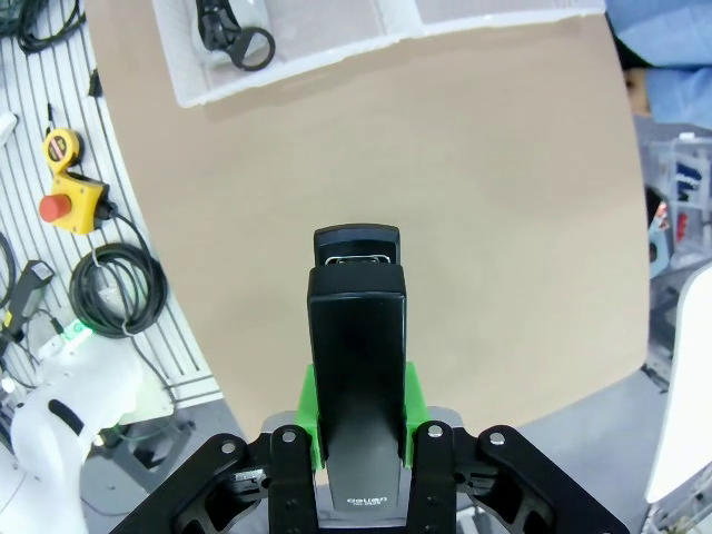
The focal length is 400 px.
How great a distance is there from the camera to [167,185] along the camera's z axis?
15.56 inches

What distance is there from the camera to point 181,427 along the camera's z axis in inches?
52.81

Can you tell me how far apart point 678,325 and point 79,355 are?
953mm

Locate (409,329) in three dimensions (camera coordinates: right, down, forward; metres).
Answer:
(0.062, 0.064, 0.463)

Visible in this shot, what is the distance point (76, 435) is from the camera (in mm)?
403

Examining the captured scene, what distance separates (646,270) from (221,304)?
56.1 centimetres

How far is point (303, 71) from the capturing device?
36.8cm

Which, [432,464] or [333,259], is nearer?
[432,464]

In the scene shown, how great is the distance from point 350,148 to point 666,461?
90.5 centimetres

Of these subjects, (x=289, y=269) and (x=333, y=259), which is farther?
(x=289, y=269)

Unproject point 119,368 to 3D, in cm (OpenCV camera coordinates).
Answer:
(-37.3, 14.8, 54.8)

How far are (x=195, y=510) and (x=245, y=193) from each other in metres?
0.363

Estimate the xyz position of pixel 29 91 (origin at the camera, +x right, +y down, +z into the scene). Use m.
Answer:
(-0.536, -0.300, 0.450)

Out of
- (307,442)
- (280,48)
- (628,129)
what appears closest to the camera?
(307,442)

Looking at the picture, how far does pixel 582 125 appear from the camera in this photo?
0.399 m

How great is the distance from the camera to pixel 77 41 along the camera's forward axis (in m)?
0.438

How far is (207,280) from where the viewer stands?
43.0cm

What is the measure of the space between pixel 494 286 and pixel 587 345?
0.183 m

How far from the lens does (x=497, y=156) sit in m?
0.407

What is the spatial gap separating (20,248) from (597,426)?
229.0 cm

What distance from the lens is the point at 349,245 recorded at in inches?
5.42

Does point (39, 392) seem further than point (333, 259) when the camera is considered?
Yes

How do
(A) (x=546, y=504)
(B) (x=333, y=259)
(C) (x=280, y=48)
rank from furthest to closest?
(C) (x=280, y=48) > (B) (x=333, y=259) > (A) (x=546, y=504)
